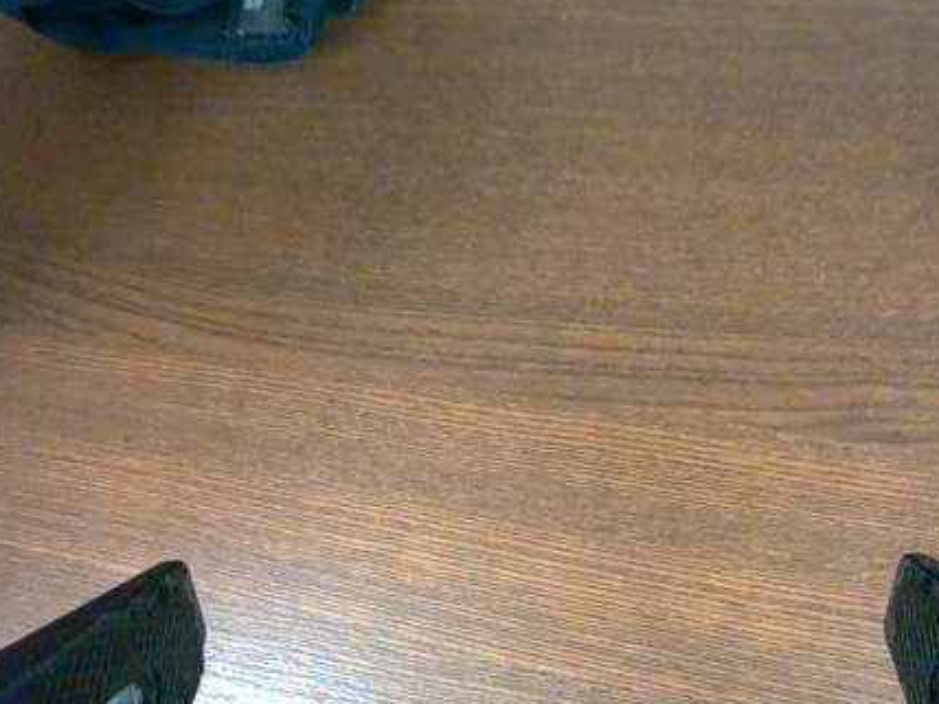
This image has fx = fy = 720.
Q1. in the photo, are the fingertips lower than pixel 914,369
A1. Yes

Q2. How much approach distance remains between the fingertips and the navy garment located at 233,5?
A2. 12.0 inches

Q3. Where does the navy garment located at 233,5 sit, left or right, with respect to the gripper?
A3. Left

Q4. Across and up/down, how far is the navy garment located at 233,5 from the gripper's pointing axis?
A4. 6.0 inches left, then 2.8 inches up

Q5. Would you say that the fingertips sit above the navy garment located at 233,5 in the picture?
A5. No

